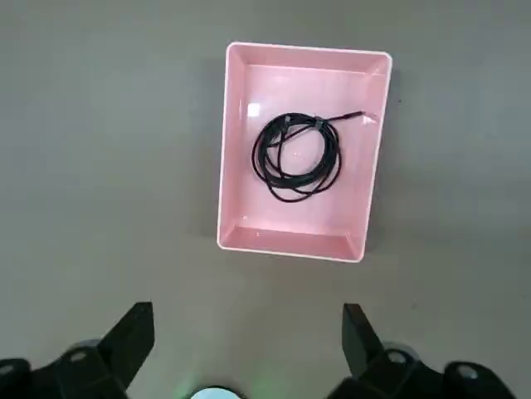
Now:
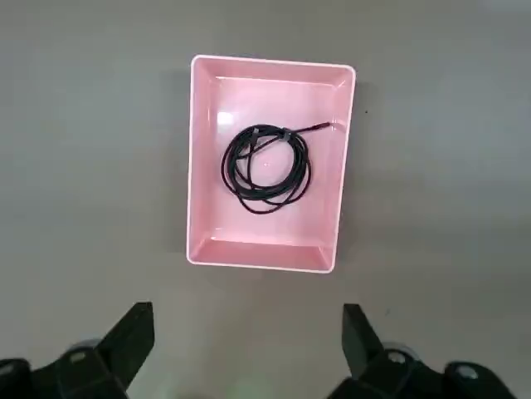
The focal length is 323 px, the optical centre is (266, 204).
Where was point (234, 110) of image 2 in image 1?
[267, 98]
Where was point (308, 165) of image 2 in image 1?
[338, 155]
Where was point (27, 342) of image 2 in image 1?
[67, 317]
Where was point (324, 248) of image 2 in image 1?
[353, 238]
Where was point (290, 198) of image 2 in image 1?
[320, 187]
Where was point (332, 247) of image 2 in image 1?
[361, 237]
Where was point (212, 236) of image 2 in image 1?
[240, 223]
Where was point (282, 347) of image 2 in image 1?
[307, 334]
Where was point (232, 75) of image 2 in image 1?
[266, 62]
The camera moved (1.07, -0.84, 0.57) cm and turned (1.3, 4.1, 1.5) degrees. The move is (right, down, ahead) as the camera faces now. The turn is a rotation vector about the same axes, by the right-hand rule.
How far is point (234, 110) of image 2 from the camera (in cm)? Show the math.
Same point in image 1: (267, 98)
Lens distortion: small
With the camera's turn undone = (267, 98) rotated by (-1.3, -4.1, -1.5) degrees = (241, 106)
Parallax in x = 241 − 234 = 7 px, too small to triangulate
Estimated depth ≈ 57.4 cm
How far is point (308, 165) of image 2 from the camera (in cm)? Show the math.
Same point in image 1: (338, 155)
Lens distortion: small
With the camera's turn undone = (338, 155) rotated by (-1.3, -4.1, -1.5) degrees = (313, 162)
Parallax in x = 313 − 308 = 5 px, too small to triangulate
Estimated depth ≈ 58.9 cm
